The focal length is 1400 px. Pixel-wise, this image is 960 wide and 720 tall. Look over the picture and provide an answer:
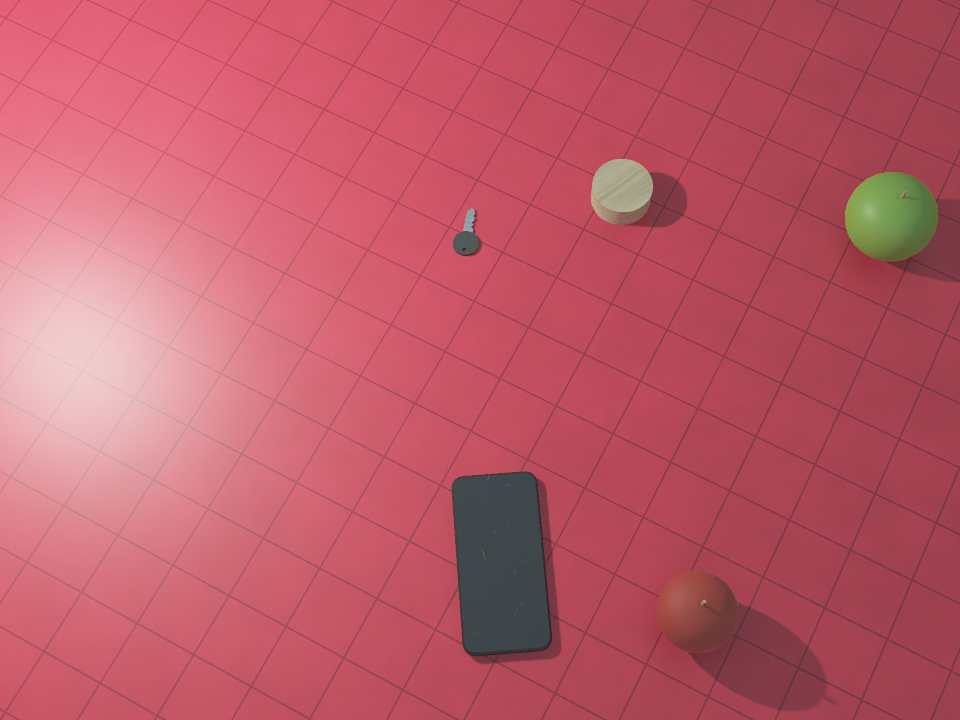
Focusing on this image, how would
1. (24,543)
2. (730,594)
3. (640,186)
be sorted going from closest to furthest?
1. (730,594)
2. (24,543)
3. (640,186)

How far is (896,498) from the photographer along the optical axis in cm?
114.8

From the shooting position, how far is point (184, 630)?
111.5 centimetres

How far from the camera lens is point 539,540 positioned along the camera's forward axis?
113.0 cm

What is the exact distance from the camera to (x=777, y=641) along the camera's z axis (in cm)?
110.6

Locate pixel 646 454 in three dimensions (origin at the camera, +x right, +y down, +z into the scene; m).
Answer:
(0.139, 0.079, 1.164)

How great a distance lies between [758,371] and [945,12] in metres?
0.415

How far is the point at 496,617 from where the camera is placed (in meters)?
1.108

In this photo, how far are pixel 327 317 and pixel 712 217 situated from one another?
0.352m

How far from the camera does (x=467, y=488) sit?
1147 millimetres

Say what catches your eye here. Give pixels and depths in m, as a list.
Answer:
- cylinder [621,191]: 1.228 m

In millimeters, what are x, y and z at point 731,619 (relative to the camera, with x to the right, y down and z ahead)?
(191, 197, 1065)

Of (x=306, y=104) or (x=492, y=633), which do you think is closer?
(x=492, y=633)

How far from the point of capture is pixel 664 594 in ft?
3.540

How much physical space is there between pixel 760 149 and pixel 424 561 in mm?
483

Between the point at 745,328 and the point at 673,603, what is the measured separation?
0.875 ft

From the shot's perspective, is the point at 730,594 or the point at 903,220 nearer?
the point at 730,594

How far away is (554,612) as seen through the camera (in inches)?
43.97
